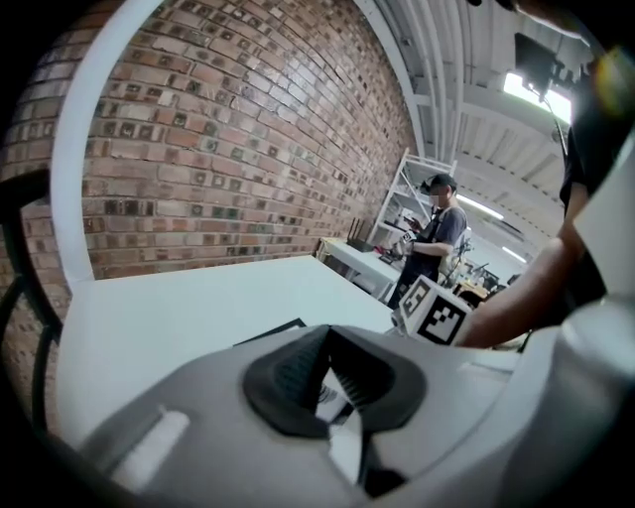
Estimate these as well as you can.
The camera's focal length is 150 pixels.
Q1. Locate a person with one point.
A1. x=437, y=233

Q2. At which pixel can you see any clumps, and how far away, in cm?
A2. not in view

